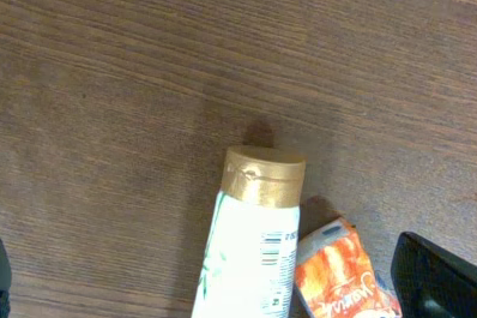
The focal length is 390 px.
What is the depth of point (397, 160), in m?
0.268
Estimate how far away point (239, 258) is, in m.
0.220
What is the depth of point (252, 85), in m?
0.257
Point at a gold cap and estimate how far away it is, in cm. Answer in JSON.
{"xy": [263, 180], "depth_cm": 21.6}
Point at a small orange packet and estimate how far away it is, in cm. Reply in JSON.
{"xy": [352, 306], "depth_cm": 24.4}
